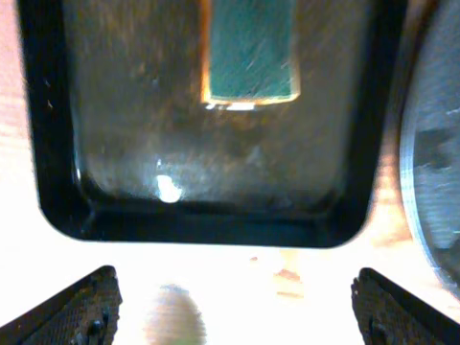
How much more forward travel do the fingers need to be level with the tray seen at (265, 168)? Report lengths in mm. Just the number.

117

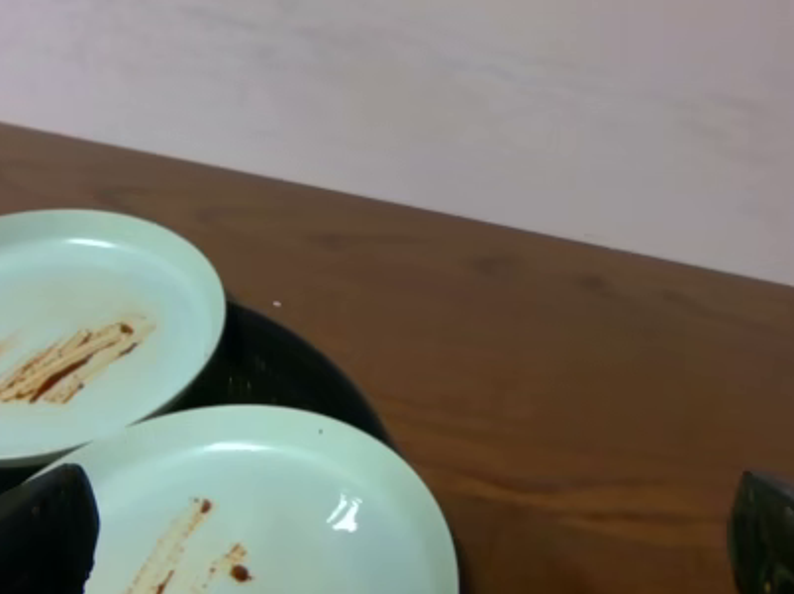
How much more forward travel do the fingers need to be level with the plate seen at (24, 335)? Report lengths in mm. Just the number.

223

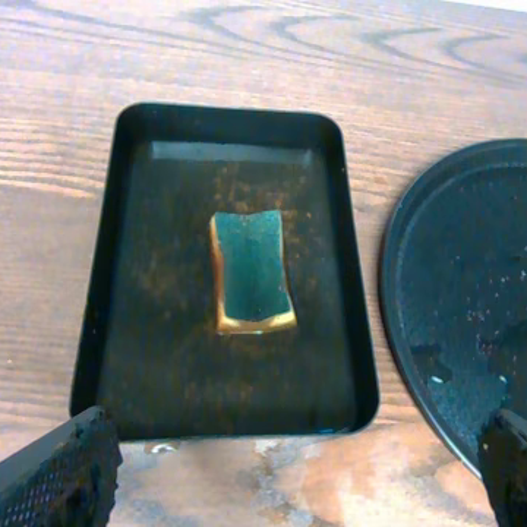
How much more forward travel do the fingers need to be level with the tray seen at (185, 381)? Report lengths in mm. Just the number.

182

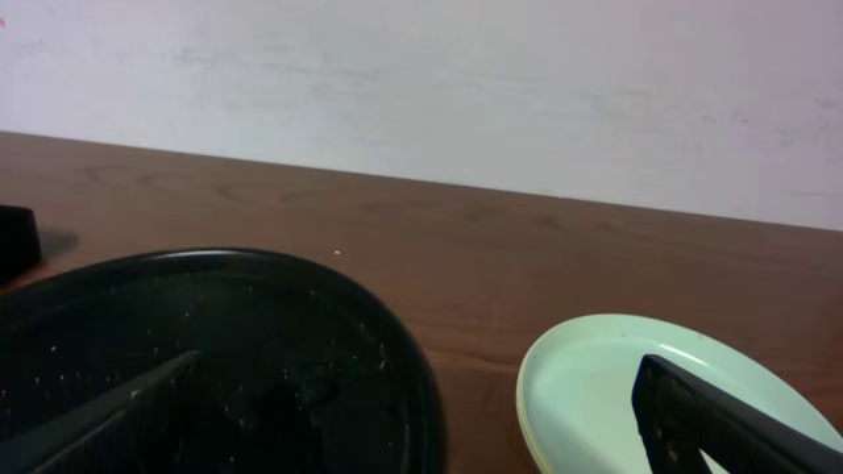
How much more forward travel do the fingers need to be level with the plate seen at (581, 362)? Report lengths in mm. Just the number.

180

